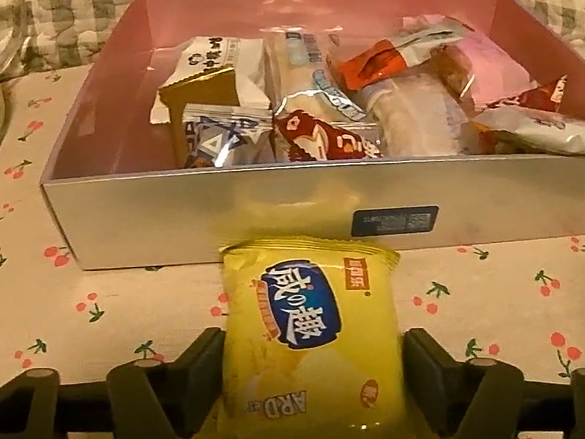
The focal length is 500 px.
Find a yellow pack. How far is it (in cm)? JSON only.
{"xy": [312, 368], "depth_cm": 13.7}
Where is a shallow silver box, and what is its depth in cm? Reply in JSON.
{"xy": [124, 209], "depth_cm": 16.4}
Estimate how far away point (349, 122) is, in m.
0.221
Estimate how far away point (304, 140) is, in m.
0.179
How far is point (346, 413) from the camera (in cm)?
12.6
